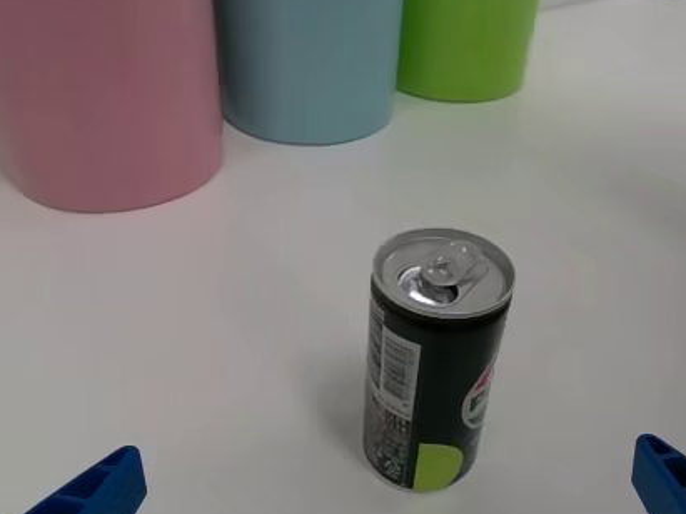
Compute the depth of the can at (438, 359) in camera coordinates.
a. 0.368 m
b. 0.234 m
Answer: b
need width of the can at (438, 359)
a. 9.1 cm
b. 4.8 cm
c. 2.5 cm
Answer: b
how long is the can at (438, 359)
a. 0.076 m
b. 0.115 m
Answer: b
